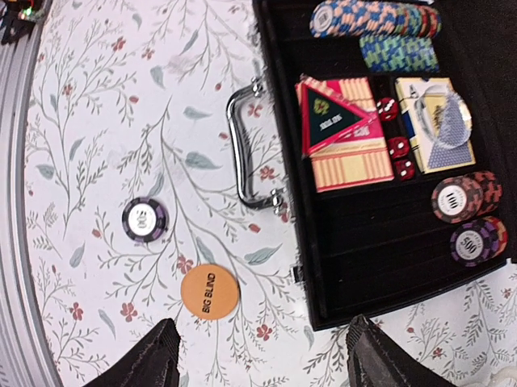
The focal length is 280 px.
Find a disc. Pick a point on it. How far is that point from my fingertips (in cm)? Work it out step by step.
Where the fingertips would meet: pixel (263, 332), depth ~ 9.3 cm
Disc: pixel (144, 217), depth ~ 21.9 cm
Ahead = object depth - fingertip depth = 21.9 - 9.3 = 12.6 cm
Right of the fingertips ~ -9.9 cm
Down from the fingertips ~ -3.1 cm
Straight-line distance = sqrt(ahead**2 + right**2 + down**2) = sqrt(12.6**2 + (-9.9)**2 + (-3.1)**2) = 16.3 cm
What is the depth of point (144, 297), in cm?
21.6
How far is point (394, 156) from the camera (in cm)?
21.3
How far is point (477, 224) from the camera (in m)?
0.190
